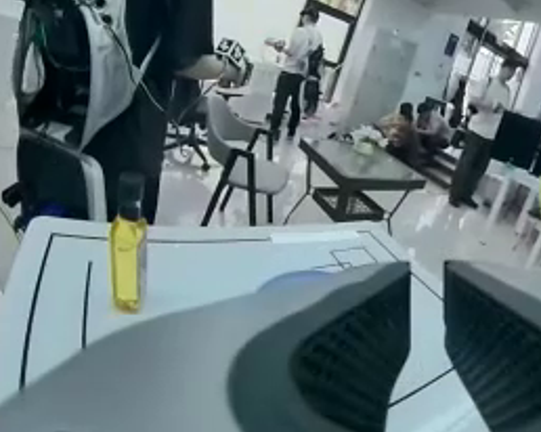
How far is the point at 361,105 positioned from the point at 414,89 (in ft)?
2.766

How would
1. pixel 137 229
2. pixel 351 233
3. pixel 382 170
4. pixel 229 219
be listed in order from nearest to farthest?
pixel 137 229 < pixel 351 233 < pixel 382 170 < pixel 229 219

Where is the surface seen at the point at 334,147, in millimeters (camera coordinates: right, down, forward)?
(387, -422, 1992)

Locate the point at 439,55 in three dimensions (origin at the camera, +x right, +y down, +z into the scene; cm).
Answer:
(232.7, -230.0, 373.6)

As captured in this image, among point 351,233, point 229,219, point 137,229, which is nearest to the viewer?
point 137,229

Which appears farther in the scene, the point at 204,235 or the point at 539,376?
the point at 204,235

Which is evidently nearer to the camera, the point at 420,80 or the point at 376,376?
the point at 376,376

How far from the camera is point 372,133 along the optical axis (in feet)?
6.337

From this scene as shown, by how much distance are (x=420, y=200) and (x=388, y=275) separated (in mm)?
3444

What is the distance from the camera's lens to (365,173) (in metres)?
1.702

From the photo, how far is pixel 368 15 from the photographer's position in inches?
154.50

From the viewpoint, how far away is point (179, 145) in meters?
2.969

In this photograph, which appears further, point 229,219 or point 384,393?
point 229,219

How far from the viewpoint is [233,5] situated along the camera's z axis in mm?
3881

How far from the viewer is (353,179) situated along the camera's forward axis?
1595 millimetres

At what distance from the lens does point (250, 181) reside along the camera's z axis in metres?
1.718

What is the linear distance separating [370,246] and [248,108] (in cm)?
373.4

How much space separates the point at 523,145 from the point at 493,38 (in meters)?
2.290

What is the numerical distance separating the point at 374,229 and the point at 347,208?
2.801 ft

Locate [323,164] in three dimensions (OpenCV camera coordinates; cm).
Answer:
(28.1, -27.4, 175.2)

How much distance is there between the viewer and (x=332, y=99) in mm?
4737

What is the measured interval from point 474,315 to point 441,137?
14.380 ft

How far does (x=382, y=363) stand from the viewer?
9.9 centimetres
